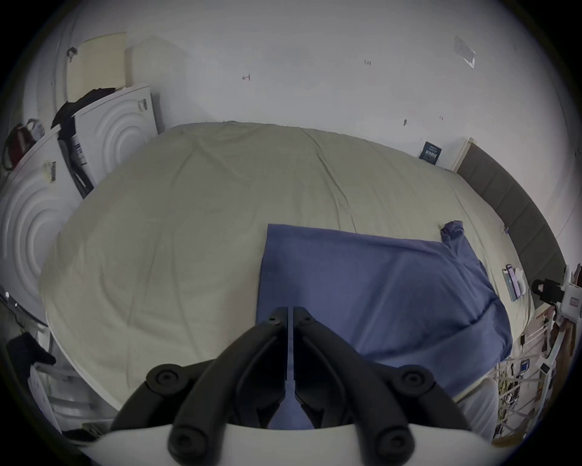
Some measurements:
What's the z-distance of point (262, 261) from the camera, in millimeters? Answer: 267 mm
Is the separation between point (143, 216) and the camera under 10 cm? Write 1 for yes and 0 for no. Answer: 0
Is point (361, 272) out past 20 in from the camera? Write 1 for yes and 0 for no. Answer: 0
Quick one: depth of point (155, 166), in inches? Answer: 16.6 in
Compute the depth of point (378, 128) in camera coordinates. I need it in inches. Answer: 33.3 in
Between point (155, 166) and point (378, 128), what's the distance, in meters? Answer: 1.153 m
